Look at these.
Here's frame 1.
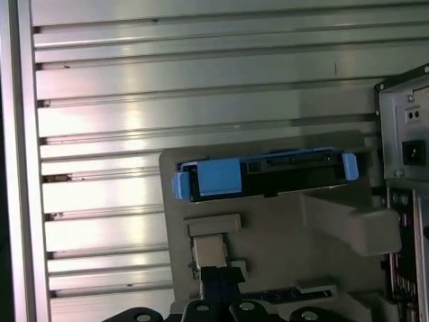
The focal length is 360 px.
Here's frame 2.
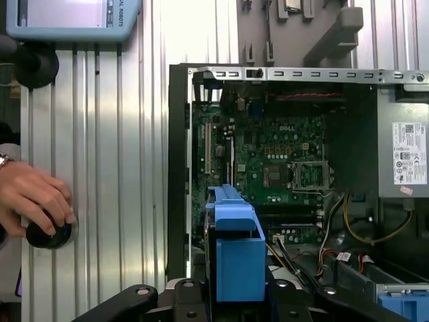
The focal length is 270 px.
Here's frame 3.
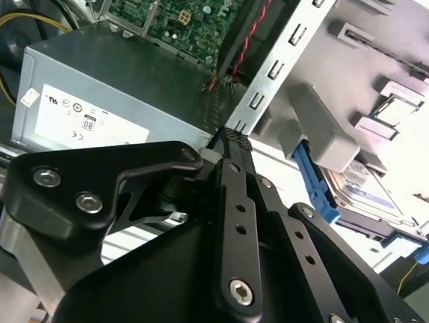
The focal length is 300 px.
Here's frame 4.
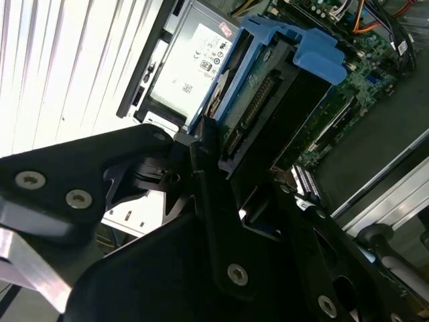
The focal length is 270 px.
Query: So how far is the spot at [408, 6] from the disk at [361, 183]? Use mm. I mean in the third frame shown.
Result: around 186 millimetres
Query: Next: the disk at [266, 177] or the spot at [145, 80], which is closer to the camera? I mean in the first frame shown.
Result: the disk at [266, 177]
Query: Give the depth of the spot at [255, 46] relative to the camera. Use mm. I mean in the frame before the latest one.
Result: around 184 millimetres
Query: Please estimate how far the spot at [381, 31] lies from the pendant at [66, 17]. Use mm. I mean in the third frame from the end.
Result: around 578 millimetres
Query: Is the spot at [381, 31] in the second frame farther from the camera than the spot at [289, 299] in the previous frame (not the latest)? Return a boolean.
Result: true
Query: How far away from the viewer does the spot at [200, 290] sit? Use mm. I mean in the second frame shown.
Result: around 111 millimetres
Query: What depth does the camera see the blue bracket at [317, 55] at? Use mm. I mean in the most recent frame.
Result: around 93 millimetres
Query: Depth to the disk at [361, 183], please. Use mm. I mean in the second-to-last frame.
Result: around 312 millimetres
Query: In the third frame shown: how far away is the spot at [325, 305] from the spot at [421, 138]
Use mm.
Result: around 411 millimetres
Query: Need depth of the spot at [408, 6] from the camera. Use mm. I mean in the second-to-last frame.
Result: around 304 millimetres
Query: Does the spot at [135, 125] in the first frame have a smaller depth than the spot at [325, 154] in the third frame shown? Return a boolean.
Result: false
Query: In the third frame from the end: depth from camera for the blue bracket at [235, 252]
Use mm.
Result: around 114 millimetres
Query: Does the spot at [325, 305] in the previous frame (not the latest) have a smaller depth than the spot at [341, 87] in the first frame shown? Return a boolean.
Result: true
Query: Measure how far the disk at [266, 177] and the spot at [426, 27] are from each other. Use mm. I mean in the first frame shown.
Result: around 310 millimetres
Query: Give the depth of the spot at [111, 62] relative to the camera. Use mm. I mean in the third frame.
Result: around 232 millimetres
